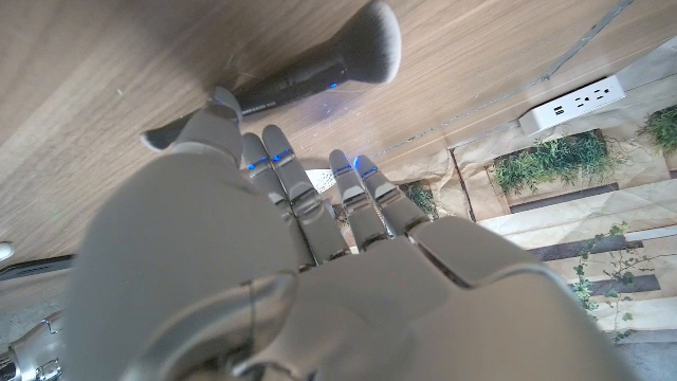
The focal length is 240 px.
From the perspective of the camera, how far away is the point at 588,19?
203 millimetres

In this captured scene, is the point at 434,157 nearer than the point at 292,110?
No

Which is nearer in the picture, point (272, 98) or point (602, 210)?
point (272, 98)

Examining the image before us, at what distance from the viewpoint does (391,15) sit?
0.393 ft

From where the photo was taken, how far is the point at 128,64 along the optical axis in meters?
0.10

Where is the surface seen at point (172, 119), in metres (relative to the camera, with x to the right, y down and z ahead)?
(-0.092, -0.041, 0.136)

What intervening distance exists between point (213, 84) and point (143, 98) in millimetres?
33

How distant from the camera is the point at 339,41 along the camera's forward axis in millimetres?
123

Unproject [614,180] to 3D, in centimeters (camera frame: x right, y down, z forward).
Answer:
(59.5, -3.0, 50.3)

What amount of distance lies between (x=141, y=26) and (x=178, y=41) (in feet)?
0.04

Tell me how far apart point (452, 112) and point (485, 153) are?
327mm

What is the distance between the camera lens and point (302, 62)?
12.7cm

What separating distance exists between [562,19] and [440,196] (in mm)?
445

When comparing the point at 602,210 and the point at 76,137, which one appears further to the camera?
the point at 602,210

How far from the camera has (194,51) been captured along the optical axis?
10.1 cm

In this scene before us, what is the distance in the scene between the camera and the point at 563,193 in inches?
20.72

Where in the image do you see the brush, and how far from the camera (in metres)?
[308, 76], 0.130 metres

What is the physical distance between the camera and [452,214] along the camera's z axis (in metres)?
0.59
